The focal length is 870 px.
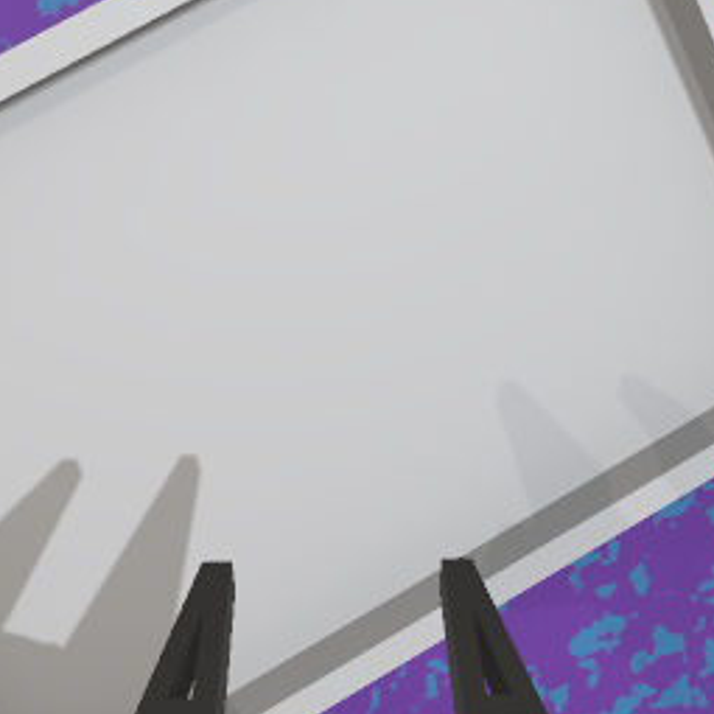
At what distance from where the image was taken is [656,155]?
0.209 metres

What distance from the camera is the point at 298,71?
0.186 m

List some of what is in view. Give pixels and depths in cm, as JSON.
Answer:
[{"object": "tray", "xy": [256, 306], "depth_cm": 20.1}]

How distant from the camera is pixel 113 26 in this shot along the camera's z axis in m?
0.165

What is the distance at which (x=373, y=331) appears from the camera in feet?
0.682

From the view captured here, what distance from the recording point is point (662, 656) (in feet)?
0.835

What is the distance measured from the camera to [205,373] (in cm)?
20.3

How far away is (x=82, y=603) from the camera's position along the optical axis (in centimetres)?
21.4
